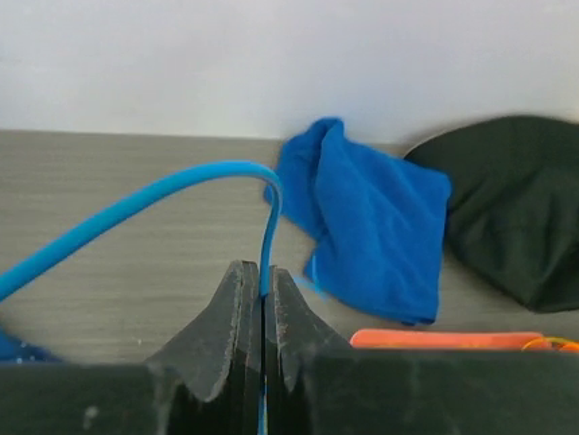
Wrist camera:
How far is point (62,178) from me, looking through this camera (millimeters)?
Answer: Approximately 541 millimeters
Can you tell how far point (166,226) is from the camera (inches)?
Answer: Approximately 21.0 inches
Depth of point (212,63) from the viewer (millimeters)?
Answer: Approximately 483 millimeters
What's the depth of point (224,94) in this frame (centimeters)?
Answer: Approximately 52.5 centimeters
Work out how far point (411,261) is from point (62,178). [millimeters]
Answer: Approximately 366 millimeters
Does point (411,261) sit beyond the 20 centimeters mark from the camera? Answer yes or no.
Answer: Yes
